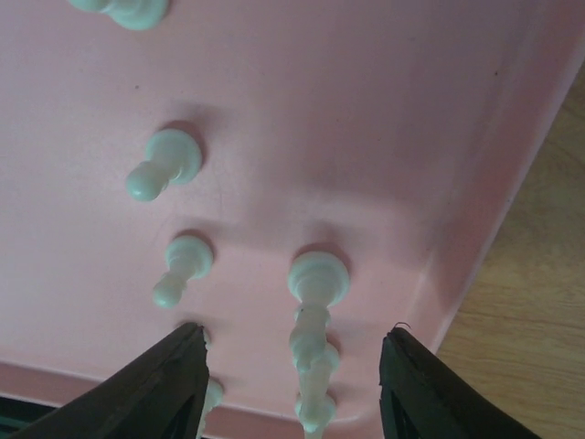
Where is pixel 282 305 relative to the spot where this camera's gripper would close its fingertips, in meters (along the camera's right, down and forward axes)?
(-0.005, -0.003, 0.033)

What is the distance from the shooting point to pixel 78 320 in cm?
14.9

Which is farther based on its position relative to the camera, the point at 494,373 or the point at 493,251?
the point at 494,373

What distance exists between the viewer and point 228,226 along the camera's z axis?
0.113 m

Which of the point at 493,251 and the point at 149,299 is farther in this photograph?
the point at 149,299

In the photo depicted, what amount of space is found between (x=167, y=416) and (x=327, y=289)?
61mm

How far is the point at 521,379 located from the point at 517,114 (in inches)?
4.22

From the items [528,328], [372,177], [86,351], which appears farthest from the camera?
[86,351]

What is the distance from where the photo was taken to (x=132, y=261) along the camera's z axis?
127mm

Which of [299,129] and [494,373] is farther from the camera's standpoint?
[494,373]

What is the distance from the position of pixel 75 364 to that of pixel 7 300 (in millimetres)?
43

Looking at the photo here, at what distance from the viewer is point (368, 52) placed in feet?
0.271

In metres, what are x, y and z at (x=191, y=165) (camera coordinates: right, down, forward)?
(-0.028, -0.015, 0.098)

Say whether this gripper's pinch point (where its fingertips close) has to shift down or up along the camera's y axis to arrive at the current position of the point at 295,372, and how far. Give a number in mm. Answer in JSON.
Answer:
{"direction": "down", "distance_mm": 29}

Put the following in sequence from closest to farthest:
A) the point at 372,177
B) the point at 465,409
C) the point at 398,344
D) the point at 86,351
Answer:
the point at 465,409
the point at 398,344
the point at 372,177
the point at 86,351

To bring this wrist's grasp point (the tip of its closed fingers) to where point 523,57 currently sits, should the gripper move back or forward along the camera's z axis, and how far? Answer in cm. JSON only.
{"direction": "back", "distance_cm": 1.7}

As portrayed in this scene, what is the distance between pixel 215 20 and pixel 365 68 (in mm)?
37

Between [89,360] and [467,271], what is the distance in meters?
0.165

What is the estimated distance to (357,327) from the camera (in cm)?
12.9

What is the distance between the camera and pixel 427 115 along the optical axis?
0.088 metres

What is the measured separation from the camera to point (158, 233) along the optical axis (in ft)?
0.390

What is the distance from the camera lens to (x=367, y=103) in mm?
89

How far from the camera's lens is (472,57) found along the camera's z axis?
80mm

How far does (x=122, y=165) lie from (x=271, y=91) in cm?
5.2

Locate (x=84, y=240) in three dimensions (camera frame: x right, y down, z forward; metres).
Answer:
(-0.073, 0.007, 0.125)

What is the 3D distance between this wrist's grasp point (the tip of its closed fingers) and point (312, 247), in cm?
3.1

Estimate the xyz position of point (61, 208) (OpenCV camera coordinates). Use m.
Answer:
(-0.077, -0.003, 0.119)
